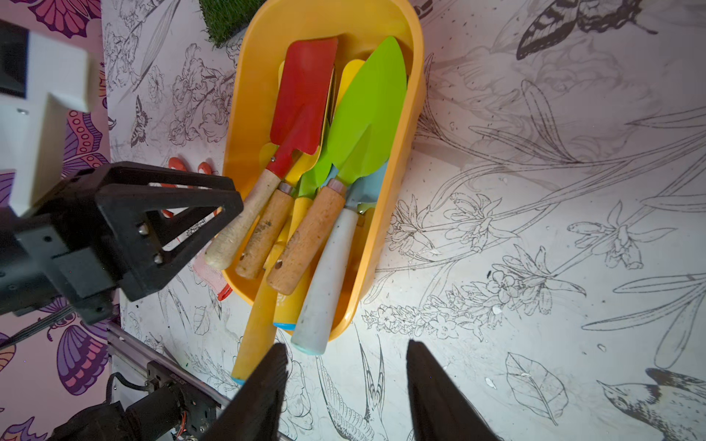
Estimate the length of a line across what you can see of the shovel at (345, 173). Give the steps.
Physical size ≈ 16.8 cm
Edge pixels: (307, 267), (399, 46)
Apparent size = √((399 - 307)² + (267 - 46)²) = 239 px
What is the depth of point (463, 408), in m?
0.064
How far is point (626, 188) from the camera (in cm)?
15.1
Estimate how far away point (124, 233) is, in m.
0.132
